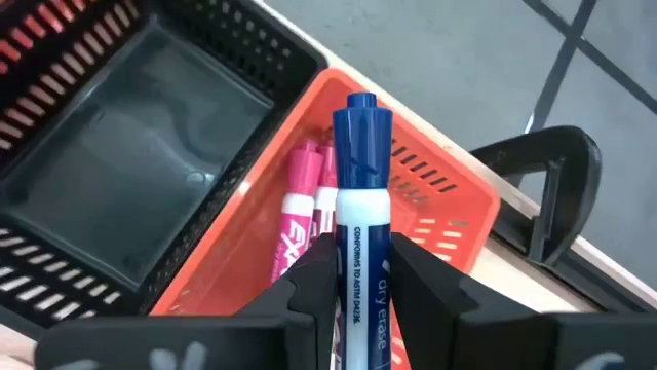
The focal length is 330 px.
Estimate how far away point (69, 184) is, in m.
0.165
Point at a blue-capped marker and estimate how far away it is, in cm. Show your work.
Position in the image: (361, 121)
Opposite edges: (337, 231), (389, 231)
Span in the image = 389 - 337 = 52 px
Actual span ≈ 1.5 cm
Distance = focal length × actual span / span in the image = 330 × 1.5 / 52 = 9.5 cm
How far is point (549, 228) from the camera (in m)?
0.216
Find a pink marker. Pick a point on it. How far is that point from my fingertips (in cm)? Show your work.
Where the fingertips would meet: at (362, 243), depth ≈ 10.9 cm
Pink marker: at (306, 159), depth ≈ 17.4 cm
Ahead = object depth - fingertip depth = 17.4 - 10.9 = 6.5 cm
Right of the fingertips ≈ -2.3 cm
Down from the fingertips ≈ -3.2 cm
Straight-line distance = √(ahead² + right² + down²) = √(6.5² + (-2.3)² + (-3.2)²) = 7.6 cm
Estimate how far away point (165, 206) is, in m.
0.177
